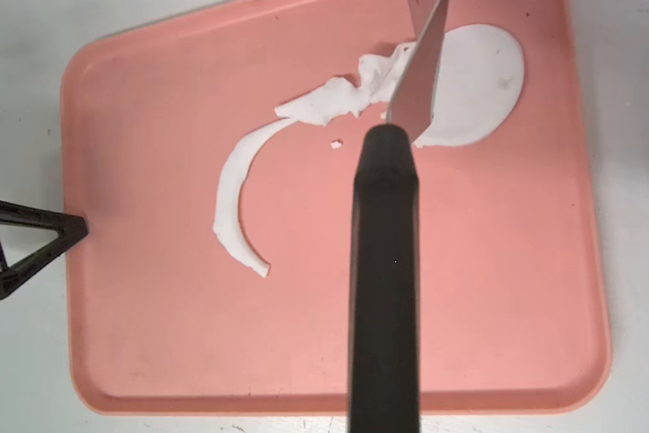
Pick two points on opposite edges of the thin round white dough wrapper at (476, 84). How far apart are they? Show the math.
Real size ≈ 7.4 cm
Edges: (459, 145), (493, 26)
Apparent size = sqrt((493 - 459)^2 + (145 - 26)^2) = 124 px
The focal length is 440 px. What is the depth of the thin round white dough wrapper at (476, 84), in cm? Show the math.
Depth = focal length * real size / apparent size = 440 * 7.4 / 124 = 26.3 cm
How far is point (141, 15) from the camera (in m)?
0.351
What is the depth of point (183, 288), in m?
0.325
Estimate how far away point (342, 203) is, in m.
0.294
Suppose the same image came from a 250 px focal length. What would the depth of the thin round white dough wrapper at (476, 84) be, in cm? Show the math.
Depth = focal length * real size / apparent size = 250 * 7.4 / 124 = 14.9 cm
